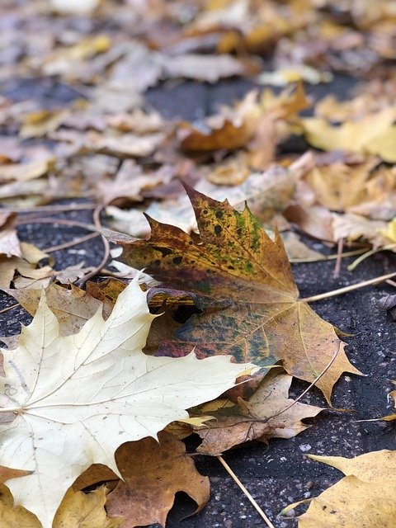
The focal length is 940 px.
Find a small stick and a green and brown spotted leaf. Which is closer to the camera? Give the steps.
Small stick: pixel (328, 256), depth ≈ 60.4 cm
Green and brown spotted leaf: pixel (239, 294), depth ≈ 50.6 cm
Compare the depths: 50.6 < 60.4
Closer: green and brown spotted leaf
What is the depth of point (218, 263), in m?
0.51
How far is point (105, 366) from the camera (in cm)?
45.6
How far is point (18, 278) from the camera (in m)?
0.55
